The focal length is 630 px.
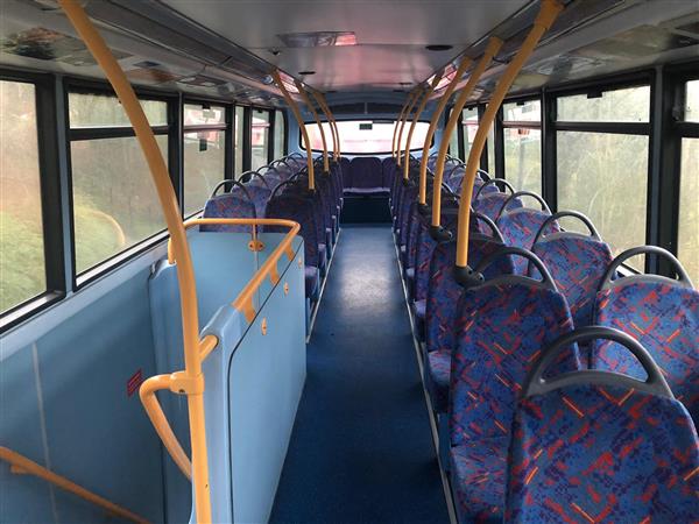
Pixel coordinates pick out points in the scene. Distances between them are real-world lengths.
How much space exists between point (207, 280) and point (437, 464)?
190 centimetres

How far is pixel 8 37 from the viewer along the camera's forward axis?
2344 mm

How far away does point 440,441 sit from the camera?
336 cm

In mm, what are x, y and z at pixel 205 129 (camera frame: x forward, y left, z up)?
(7031, 1608, 1478)

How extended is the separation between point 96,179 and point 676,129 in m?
3.65

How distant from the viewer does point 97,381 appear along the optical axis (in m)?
3.42

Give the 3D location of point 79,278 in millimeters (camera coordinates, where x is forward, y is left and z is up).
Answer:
(3592, 1540, -96)

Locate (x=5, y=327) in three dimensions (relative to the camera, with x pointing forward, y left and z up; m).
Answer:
(2.76, 1.51, -0.29)

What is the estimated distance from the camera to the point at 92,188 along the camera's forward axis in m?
3.91

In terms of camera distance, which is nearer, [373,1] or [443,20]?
[373,1]

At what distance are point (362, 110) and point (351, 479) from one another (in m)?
9.69

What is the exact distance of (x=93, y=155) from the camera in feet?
13.0

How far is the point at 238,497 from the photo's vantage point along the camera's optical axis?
2.24 m

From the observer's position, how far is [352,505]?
10.4 ft

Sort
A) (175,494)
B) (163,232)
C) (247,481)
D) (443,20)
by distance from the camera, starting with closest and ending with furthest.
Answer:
(247,481)
(443,20)
(175,494)
(163,232)

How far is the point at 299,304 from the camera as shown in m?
4.31

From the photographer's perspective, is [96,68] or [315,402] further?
[315,402]

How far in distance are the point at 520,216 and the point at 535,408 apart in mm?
3397

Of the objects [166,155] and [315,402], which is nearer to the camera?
[315,402]

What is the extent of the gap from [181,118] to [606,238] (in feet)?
12.7

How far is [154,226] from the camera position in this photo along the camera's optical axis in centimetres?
504

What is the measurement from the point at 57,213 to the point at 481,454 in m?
2.46

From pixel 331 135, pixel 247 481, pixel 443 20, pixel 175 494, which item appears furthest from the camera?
pixel 331 135
